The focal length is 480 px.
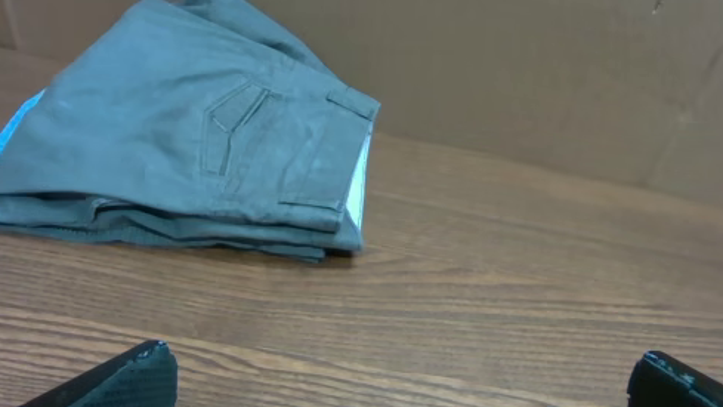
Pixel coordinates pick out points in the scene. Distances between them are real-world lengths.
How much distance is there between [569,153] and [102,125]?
20.37 inches

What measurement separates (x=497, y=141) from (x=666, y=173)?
23.7 cm

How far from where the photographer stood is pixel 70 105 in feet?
1.236

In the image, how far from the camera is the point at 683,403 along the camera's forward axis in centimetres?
7.3

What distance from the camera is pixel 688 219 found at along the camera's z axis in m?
0.562

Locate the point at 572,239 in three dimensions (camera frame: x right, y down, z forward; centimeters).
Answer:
(21.7, 3.7, 47.5)

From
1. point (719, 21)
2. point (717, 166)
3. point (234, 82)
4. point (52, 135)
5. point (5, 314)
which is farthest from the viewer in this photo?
point (717, 166)

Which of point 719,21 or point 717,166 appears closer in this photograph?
point 719,21

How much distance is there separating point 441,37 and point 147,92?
0.311 m

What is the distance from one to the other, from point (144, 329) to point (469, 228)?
0.939 feet

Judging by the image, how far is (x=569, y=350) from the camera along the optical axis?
34.1cm

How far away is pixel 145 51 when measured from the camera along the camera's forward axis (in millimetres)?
439

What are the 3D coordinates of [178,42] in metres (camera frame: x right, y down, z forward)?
(-0.168, -0.149, 0.459)

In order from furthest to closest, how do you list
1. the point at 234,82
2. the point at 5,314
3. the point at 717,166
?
1. the point at 717,166
2. the point at 234,82
3. the point at 5,314

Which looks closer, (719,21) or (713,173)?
(719,21)

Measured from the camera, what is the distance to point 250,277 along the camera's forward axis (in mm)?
350

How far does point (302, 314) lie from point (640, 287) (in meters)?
0.312

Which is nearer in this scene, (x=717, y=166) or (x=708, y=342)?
(x=708, y=342)

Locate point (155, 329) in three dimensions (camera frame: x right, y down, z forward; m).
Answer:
(-0.122, 0.075, 0.299)

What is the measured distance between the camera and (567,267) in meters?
0.429

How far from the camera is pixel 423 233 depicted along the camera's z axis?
435mm

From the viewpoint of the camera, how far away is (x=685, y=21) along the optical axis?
50.3cm

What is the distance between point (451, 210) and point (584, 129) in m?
0.242
